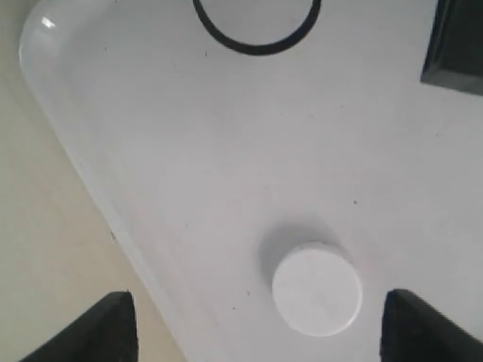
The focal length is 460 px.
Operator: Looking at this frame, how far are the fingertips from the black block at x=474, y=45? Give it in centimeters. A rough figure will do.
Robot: 9 centimeters
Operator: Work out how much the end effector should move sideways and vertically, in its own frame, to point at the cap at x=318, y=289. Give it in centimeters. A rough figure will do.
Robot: right by 3 centimeters / down by 4 centimeters
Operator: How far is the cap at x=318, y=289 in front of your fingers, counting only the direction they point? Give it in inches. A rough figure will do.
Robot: 3 inches
